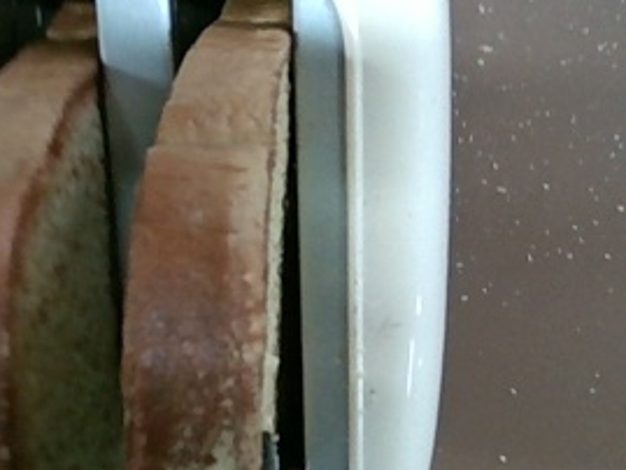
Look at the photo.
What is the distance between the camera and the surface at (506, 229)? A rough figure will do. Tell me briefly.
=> I'd say 36 centimetres.
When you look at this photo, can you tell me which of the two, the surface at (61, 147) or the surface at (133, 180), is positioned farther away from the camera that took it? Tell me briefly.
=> The surface at (133, 180), it's more distant.
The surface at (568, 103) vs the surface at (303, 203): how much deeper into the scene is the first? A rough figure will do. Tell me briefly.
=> 15 centimetres behind.
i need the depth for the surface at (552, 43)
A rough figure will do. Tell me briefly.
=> Maybe 33 centimetres.
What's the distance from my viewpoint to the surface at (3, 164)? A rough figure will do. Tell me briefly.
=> The depth is 15 centimetres.
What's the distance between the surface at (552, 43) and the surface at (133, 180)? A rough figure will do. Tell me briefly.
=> My estimate is 20 centimetres.
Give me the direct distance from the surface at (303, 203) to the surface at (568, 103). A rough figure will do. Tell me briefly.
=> It comes to 18 centimetres.
